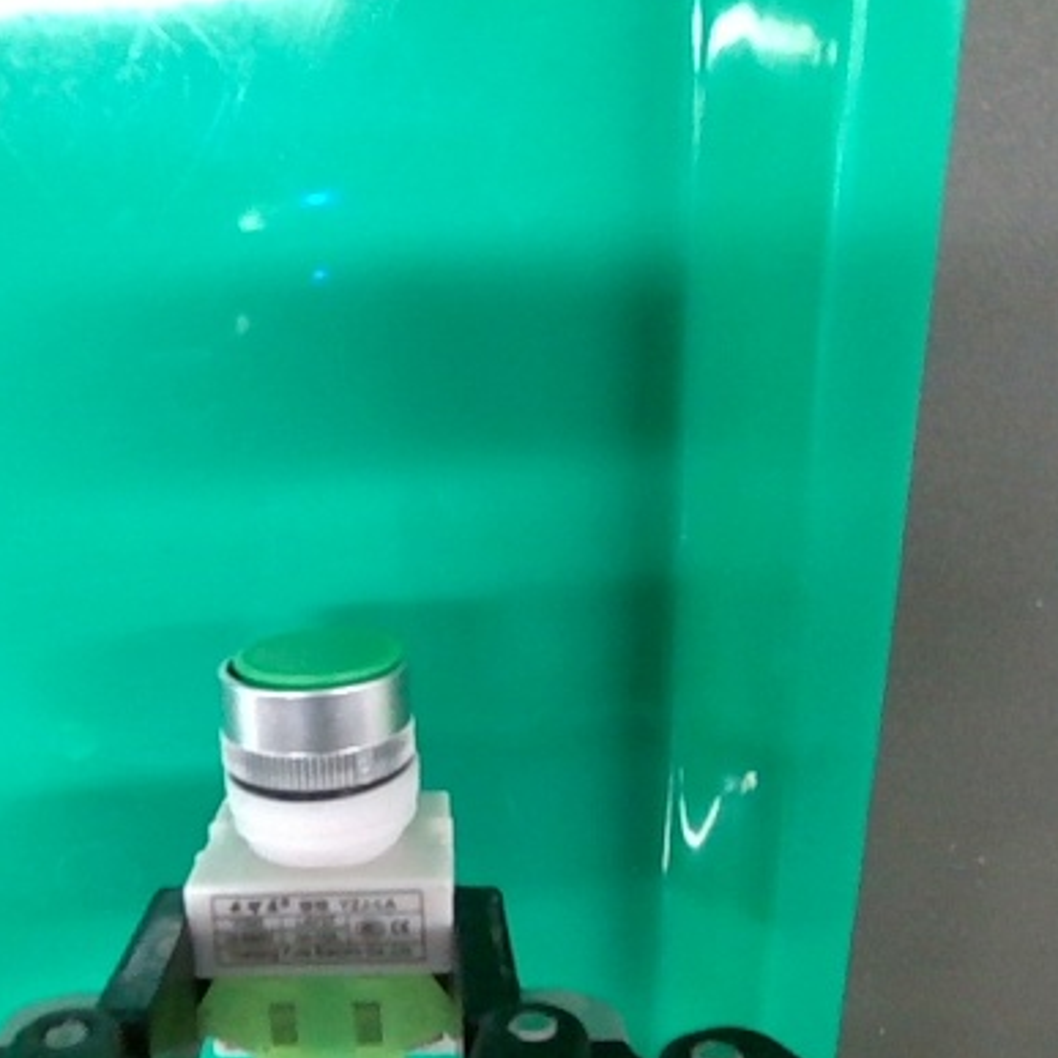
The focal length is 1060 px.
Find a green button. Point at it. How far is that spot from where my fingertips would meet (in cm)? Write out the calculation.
Where the fingertips would meet: at (329, 994), depth ≈ 16.4 cm
Green button: at (323, 657), depth ≈ 15.1 cm
Forward = object depth - fingertip depth = 15.1 - 16.4 = -1.3 cm
Right of the fingertips ≈ 0.0 cm
Down from the fingertips ≈ -5.3 cm
Distance = √(forward² + right² + down²) = √((-1.3)² + 0.0² + (-5.3)²) = 5.5 cm
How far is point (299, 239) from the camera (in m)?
0.16
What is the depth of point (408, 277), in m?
0.16
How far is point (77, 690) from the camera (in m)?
0.19
